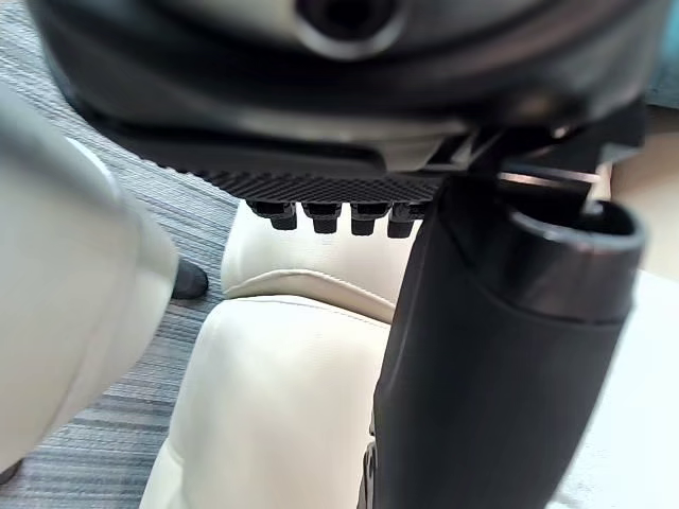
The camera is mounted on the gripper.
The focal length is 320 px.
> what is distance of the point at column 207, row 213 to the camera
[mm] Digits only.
573
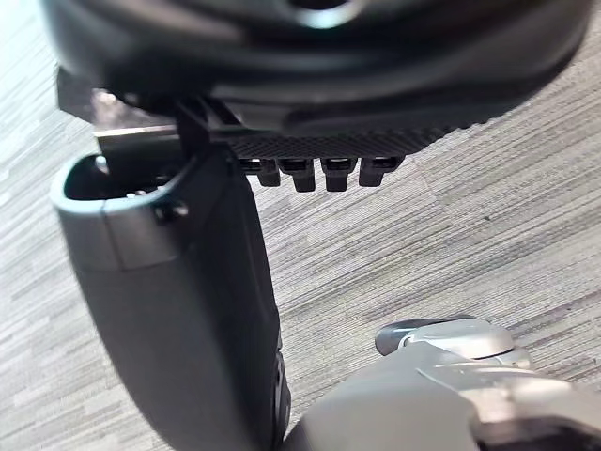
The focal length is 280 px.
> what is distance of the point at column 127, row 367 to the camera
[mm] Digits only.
49
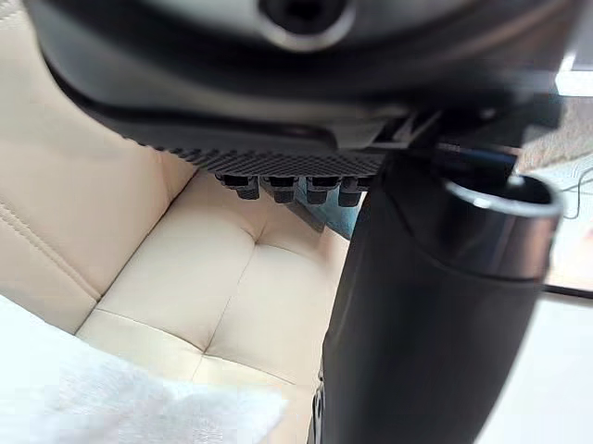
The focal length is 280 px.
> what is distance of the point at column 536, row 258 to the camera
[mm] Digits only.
49
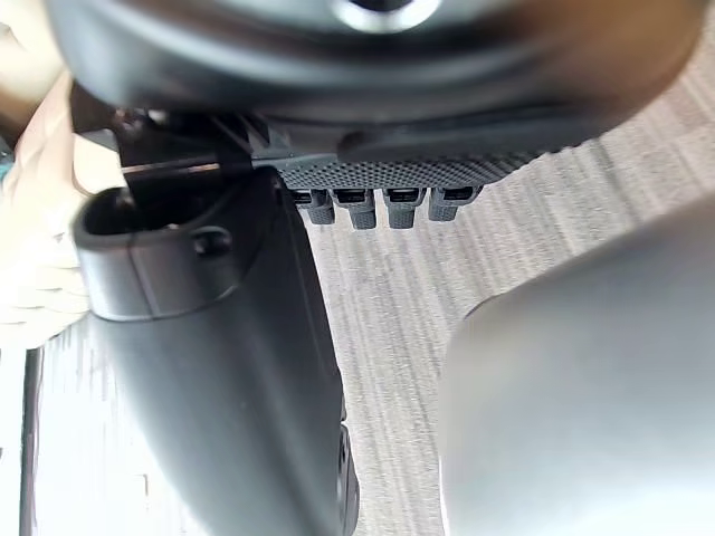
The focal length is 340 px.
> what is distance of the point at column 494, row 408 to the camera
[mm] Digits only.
82
